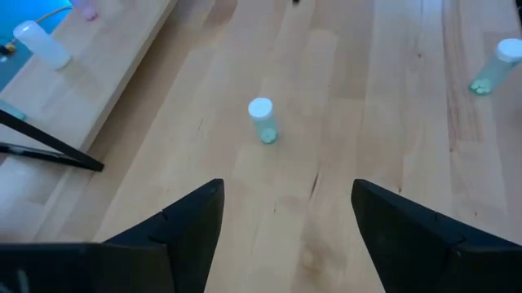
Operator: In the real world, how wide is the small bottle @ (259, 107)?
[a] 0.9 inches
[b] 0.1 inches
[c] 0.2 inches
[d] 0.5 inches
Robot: a
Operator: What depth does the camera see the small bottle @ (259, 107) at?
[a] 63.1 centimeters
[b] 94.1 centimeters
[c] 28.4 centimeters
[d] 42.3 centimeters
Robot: c
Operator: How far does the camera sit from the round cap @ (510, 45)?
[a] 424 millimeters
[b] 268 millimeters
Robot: b
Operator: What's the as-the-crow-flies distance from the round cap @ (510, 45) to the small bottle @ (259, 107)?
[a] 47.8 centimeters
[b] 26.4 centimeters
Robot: b
